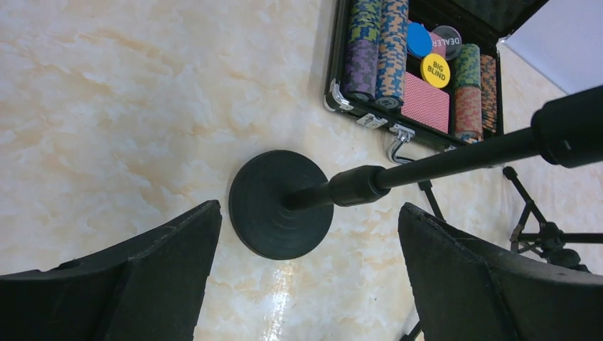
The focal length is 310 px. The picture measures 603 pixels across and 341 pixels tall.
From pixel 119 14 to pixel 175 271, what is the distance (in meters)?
0.278

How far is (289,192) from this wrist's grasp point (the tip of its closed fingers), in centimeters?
15.3

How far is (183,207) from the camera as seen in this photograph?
0.272 m

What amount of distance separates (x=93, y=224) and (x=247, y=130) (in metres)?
0.155

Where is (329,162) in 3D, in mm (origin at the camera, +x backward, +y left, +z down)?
(-352, -26, -9)

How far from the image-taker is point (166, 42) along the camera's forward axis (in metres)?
0.291

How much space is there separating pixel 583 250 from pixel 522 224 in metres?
0.242

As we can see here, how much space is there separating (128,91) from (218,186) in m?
0.115

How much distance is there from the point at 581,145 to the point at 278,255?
0.802ft

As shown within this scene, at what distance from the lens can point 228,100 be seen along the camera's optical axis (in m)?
0.310

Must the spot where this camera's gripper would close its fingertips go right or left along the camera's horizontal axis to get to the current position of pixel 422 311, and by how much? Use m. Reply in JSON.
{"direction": "right", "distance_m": 0.045}

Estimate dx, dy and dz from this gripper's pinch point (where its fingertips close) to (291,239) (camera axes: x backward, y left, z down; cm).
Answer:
(-14.7, 1.4, 4.7)

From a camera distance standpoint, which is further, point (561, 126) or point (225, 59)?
point (225, 59)

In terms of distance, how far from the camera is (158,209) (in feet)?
0.861

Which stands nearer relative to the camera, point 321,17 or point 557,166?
point 321,17

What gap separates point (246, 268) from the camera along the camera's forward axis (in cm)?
28.7

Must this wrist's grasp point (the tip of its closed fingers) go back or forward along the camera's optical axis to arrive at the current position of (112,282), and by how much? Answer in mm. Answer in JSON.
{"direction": "back", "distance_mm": 80}

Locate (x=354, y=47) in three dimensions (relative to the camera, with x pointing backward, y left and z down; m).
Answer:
(-0.348, -0.054, -0.140)

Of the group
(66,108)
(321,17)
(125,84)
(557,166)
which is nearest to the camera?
(66,108)

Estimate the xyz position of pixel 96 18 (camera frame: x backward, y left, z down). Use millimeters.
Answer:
(-267, 185, -134)

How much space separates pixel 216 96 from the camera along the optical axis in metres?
0.305

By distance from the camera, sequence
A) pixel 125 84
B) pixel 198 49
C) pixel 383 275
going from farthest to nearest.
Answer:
pixel 383 275 > pixel 198 49 > pixel 125 84

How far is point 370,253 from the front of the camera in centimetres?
35.5

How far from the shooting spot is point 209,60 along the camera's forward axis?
0.308m

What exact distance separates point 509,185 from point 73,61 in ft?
1.974

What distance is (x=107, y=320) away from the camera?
0.068 metres

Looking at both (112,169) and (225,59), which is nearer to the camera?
(112,169)
